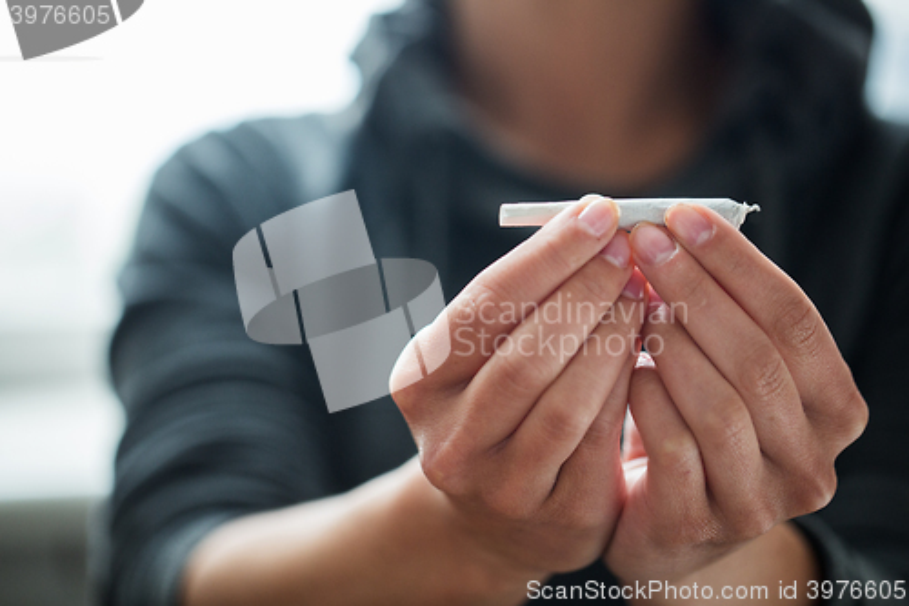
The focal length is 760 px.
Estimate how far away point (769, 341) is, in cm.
22.0
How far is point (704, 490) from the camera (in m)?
0.240
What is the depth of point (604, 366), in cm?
22.3
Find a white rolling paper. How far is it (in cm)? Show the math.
Position in the image: (626, 212)
Endpoints: (499, 213), (759, 208)
Size in the image = √((759 − 499)² + (213 − 208)²) = 260 px
True size ≈ 7.9 cm
Depth = focal length × true size ÷ size in the image = 760 × 7.9 ÷ 260 = 23.1 cm
